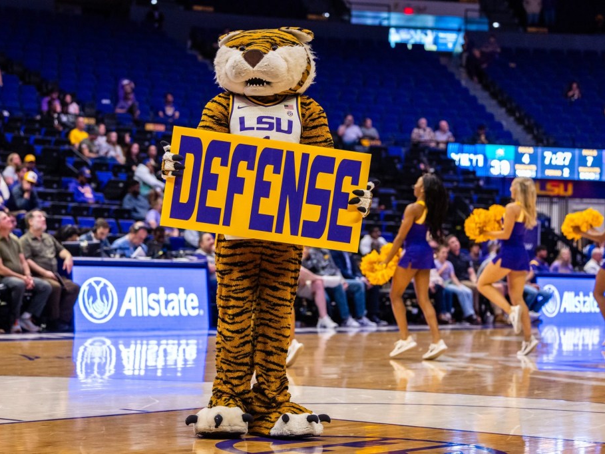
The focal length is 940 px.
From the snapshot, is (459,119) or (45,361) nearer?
(45,361)

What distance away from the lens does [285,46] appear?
15.1 ft

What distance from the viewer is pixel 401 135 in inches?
801

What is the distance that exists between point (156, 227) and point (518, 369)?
5.74 metres

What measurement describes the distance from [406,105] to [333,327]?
11253 mm

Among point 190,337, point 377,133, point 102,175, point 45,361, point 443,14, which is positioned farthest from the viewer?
point 443,14

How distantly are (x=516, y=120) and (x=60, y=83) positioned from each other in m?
11.3

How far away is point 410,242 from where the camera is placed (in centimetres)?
844

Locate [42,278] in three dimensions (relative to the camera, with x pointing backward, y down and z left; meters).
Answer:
(-9.97, 0.55, 2.76)

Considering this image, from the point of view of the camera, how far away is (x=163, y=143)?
4.50 m

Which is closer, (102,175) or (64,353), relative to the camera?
(64,353)

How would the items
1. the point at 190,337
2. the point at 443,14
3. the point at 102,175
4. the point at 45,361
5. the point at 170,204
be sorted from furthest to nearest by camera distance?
the point at 443,14 > the point at 102,175 > the point at 190,337 > the point at 45,361 > the point at 170,204

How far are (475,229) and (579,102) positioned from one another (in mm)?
15782

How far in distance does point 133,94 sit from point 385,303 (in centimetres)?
739

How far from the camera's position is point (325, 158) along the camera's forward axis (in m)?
4.49

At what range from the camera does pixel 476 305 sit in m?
13.9

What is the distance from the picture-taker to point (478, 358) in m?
8.54

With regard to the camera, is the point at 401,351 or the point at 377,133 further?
the point at 377,133

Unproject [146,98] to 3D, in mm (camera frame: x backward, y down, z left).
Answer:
(-18436, -2529, 3058)

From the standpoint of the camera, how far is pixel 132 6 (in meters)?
23.6

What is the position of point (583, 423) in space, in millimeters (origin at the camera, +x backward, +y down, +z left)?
(-4775, 1002, -1431)

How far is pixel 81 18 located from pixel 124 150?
741 cm

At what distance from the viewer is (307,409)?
4723 millimetres
